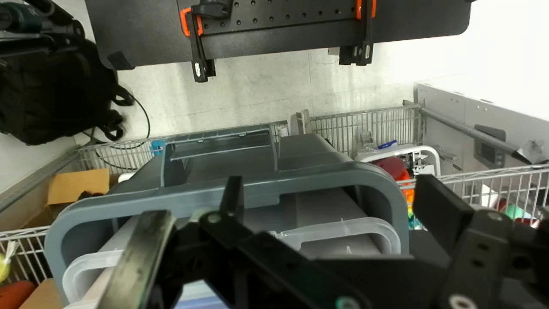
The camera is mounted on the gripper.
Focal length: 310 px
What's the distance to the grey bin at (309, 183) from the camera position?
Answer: 324 millimetres.
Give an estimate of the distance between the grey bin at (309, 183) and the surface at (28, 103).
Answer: 937 millimetres.
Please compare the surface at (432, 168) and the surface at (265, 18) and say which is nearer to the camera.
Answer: The surface at (265, 18).
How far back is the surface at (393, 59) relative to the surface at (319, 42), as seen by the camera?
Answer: 698 millimetres.
